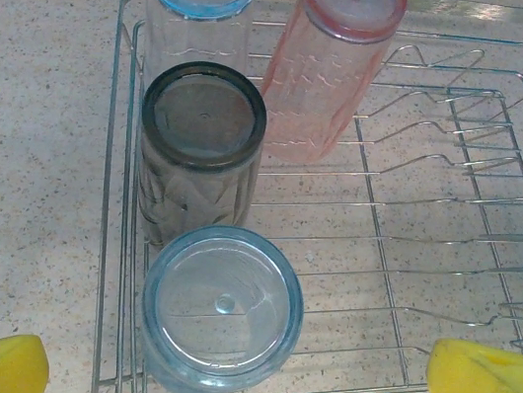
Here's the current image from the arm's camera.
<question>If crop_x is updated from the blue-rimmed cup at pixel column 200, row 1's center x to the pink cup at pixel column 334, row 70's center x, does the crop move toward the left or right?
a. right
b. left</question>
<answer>a</answer>
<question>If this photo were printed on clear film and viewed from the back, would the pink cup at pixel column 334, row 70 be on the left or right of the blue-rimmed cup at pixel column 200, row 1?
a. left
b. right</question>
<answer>a</answer>
